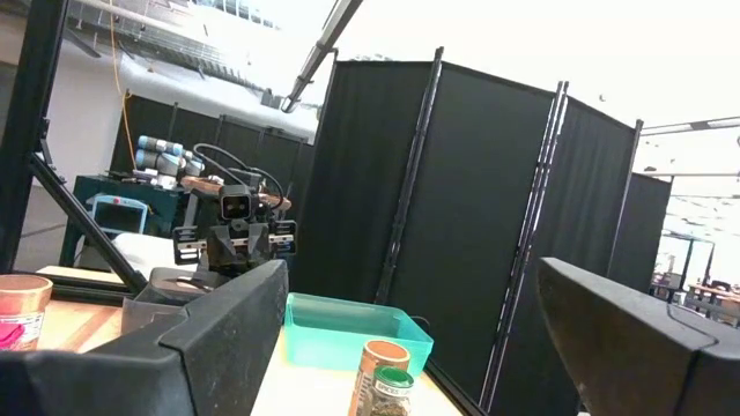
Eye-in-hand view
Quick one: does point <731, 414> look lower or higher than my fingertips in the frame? lower
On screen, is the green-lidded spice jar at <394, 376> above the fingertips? no
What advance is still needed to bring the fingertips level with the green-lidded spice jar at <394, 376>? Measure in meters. about 0.214 meters
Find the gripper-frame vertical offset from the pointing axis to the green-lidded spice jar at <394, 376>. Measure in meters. down 0.249 meters
